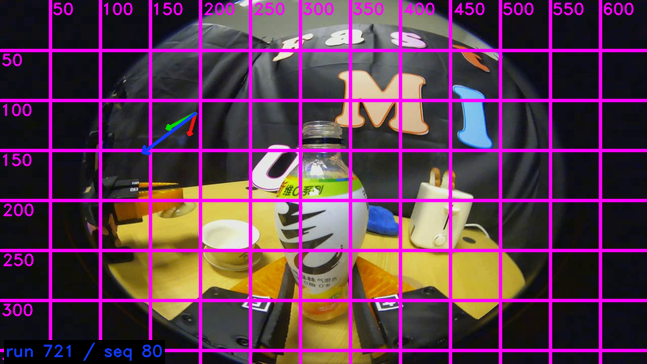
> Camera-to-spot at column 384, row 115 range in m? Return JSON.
{"result_m": 0.543}
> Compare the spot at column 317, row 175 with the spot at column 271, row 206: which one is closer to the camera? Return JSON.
{"result": "spot at column 317, row 175"}
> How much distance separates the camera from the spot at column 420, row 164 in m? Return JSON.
{"result_m": 0.506}
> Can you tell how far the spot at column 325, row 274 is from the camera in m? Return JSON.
{"result_m": 0.085}
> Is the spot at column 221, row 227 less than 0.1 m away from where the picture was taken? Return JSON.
{"result": false}
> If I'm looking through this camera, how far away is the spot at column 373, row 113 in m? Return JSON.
{"result_m": 0.565}
